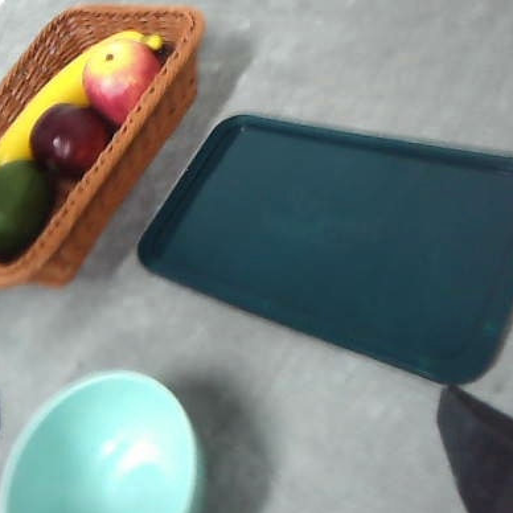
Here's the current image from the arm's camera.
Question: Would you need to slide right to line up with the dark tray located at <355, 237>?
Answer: yep

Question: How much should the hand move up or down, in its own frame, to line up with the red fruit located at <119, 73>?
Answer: up: 0.040 meters

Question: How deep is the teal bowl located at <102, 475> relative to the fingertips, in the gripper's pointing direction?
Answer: around 0.202 meters

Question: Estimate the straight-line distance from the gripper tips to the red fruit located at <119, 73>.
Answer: around 0.422 meters

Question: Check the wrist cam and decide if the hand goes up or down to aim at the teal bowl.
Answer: down

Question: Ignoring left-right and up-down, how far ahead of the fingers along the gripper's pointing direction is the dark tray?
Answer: around 0.280 meters

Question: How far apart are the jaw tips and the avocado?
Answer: around 0.409 meters

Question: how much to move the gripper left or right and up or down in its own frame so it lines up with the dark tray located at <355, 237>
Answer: right: 0.093 meters, then down: 0.058 meters

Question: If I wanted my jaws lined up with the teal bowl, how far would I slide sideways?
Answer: left: 0.074 meters

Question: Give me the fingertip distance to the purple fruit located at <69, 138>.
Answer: around 0.409 meters

